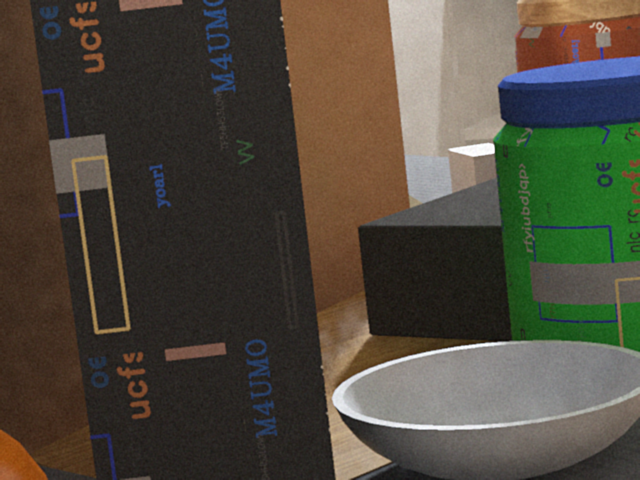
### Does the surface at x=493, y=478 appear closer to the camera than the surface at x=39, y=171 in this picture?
Yes.

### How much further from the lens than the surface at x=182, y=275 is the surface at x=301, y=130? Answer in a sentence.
The distance from the camera to the surface at x=301, y=130 minus the distance to the surface at x=182, y=275 comes out to 30.7 cm.

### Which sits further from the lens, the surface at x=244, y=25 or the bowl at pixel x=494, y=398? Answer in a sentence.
Of the pair the bowl at pixel x=494, y=398 and the surface at x=244, y=25, the one farther out is the bowl at pixel x=494, y=398.

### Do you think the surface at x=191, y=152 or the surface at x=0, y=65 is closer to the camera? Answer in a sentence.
Comparing the surface at x=191, y=152 and the surface at x=0, y=65, the smaller distance from the camera belongs to the surface at x=191, y=152.

